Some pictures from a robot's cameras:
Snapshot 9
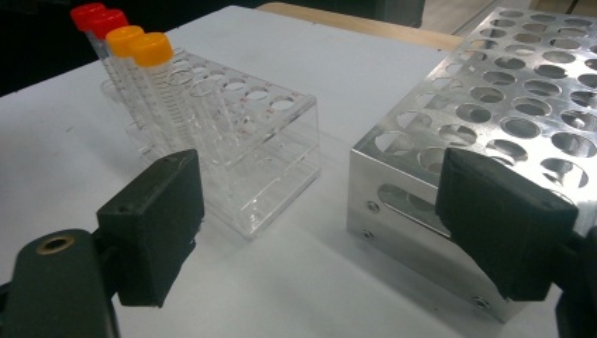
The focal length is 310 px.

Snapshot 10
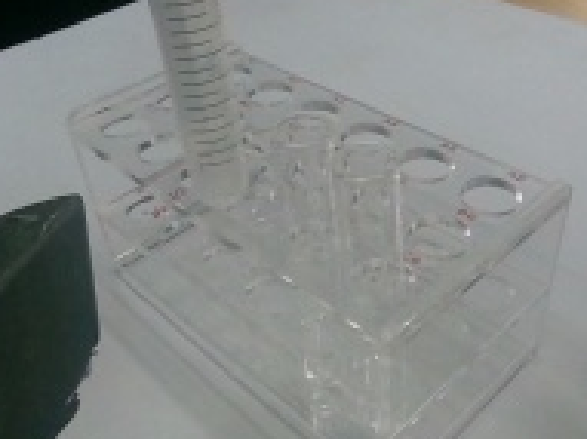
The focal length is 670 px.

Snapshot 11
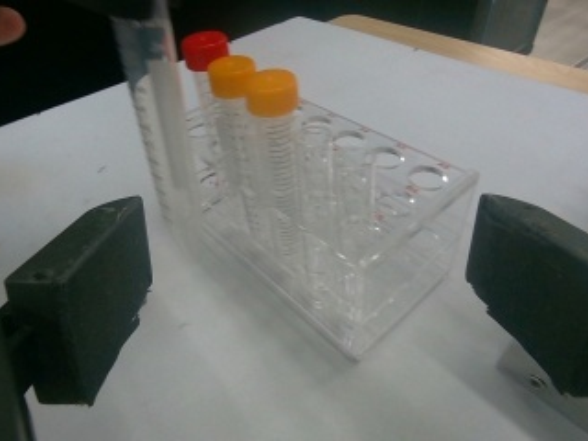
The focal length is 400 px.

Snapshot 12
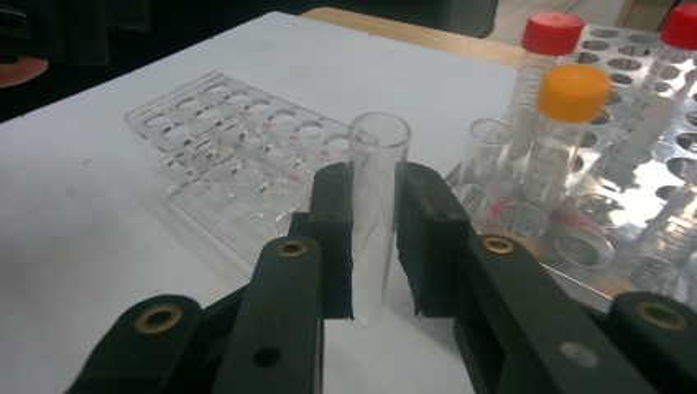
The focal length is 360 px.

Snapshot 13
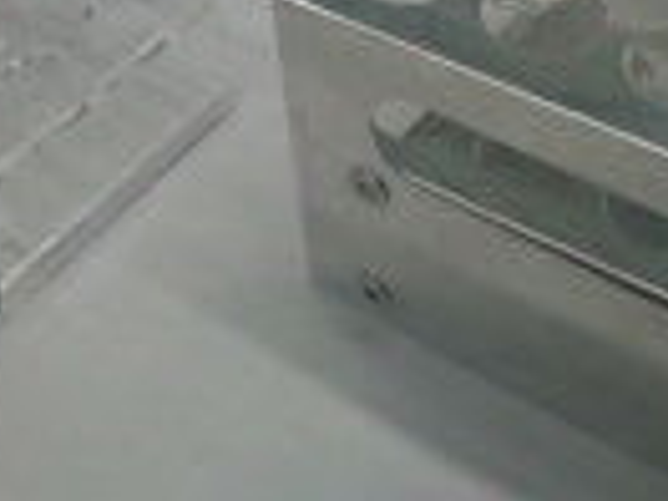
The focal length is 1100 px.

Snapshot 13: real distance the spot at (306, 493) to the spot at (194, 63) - 10.0 cm.
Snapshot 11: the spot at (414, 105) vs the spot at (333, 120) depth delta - 14.5 cm.
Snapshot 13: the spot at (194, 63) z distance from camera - 24.5 cm.
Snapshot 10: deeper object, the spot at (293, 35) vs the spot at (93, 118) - The spot at (293, 35).
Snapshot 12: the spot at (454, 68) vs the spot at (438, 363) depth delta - 21.9 cm.
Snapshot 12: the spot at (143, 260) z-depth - 24.3 cm.
